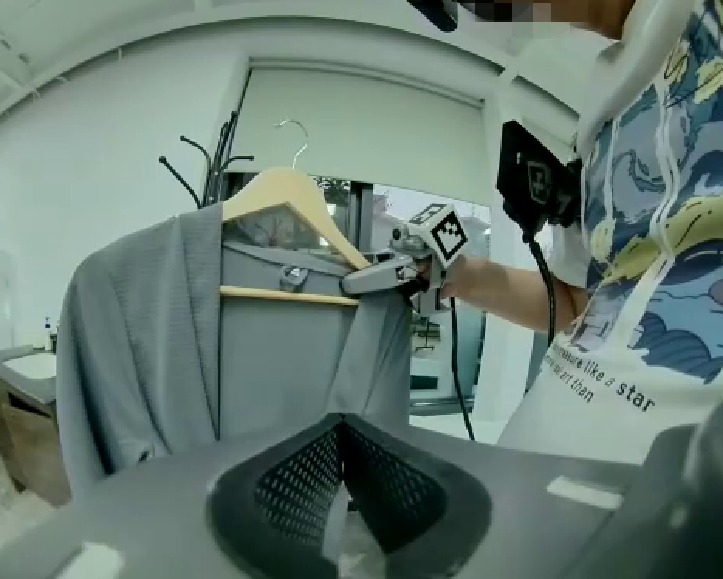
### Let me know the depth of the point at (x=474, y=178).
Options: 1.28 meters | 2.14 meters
1.28 meters

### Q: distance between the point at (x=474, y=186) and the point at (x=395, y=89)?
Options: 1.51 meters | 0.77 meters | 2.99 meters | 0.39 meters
0.77 meters

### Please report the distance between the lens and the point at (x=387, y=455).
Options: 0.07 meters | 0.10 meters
0.07 meters

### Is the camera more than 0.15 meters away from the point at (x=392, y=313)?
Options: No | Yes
Yes

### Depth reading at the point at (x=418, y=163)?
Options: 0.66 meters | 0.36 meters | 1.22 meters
1.22 meters

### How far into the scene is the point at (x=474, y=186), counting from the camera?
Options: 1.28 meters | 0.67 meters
1.28 meters

